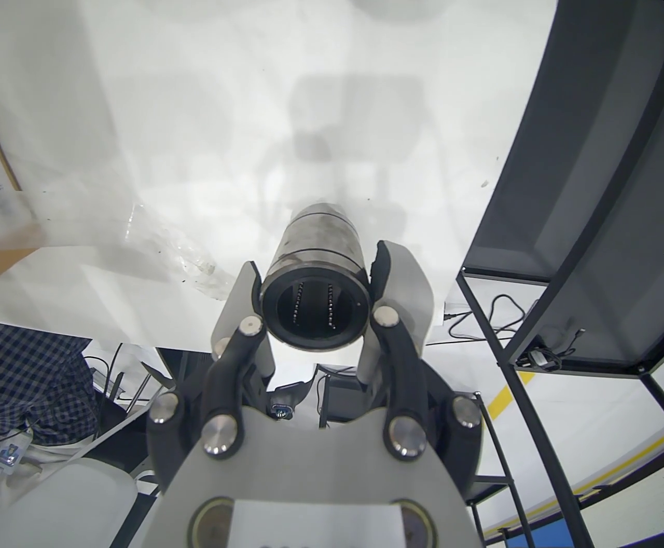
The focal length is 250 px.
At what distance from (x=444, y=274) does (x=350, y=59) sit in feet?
0.509

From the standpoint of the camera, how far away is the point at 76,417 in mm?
664

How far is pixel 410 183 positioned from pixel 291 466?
15.0 cm

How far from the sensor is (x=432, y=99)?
12.5cm

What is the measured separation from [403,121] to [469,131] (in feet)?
0.122

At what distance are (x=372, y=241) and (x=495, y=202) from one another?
718mm

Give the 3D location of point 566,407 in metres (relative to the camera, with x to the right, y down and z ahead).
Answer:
(1.447, 0.864, 1.324)

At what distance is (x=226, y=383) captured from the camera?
7.0 cm

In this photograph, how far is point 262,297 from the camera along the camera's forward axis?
0.336ft

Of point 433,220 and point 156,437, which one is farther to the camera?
point 433,220

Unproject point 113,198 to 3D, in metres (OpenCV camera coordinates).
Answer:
(-0.158, -0.048, 0.178)

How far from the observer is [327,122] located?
13.7 cm

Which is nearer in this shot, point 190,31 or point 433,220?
point 190,31

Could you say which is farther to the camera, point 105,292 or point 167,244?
point 105,292

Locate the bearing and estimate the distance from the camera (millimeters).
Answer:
[318, 241], 114 millimeters

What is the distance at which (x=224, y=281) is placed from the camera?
21.7cm

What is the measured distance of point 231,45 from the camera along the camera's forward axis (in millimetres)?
120

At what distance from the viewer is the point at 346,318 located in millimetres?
108
